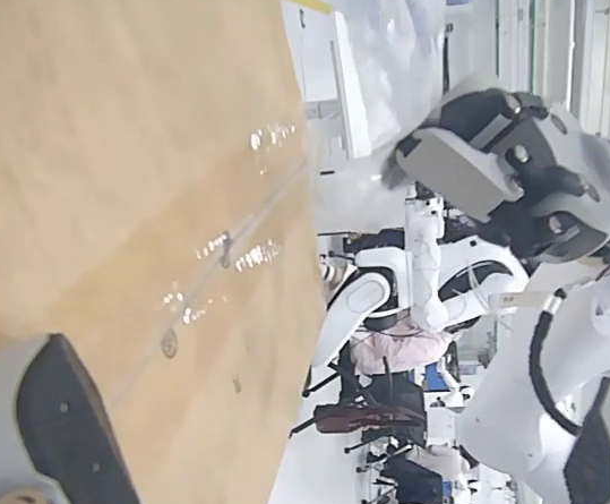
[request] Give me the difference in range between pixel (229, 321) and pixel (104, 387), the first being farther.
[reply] Around 3.3 in deeper.
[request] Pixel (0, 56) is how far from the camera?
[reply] 4.4 in or so.
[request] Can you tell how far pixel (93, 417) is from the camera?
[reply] Roughly 3.9 in from the viewpoint.
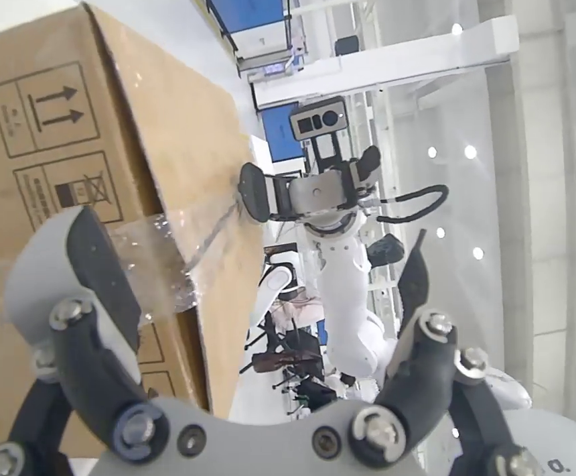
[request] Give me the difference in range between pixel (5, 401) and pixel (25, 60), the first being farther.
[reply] Around 2.2 in deeper.
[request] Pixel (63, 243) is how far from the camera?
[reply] 3.2 in or so.
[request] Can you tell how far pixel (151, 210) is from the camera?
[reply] Roughly 5.7 in from the viewpoint.
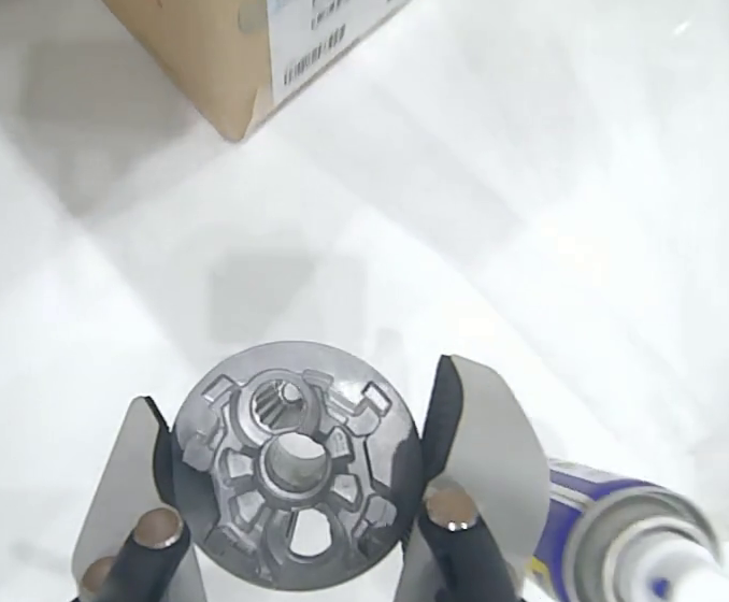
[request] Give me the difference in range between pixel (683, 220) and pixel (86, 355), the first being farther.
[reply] Around 1.6 in deeper.
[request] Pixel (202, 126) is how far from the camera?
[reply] 9.5 in or so.
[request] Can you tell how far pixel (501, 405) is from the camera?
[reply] Roughly 4.1 in from the viewpoint.
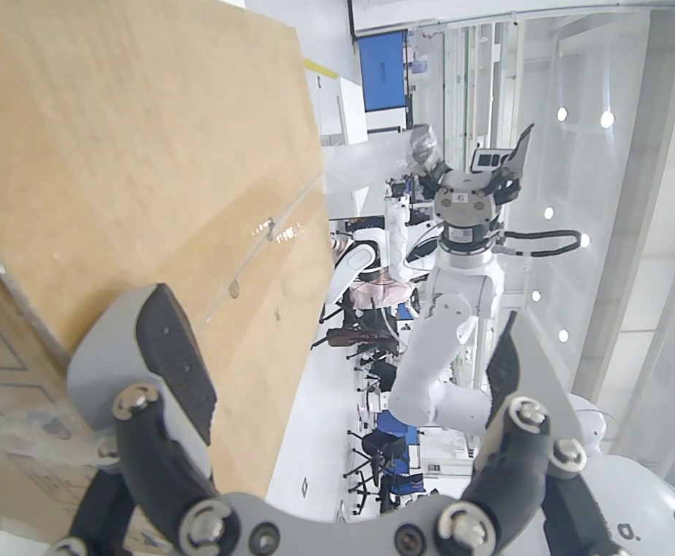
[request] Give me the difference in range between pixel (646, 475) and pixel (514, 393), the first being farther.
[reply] Around 14.0 in deeper.
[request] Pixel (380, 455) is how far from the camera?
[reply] 162.6 in or so.
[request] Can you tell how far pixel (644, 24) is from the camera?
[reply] Roughly 153.6 in from the viewpoint.
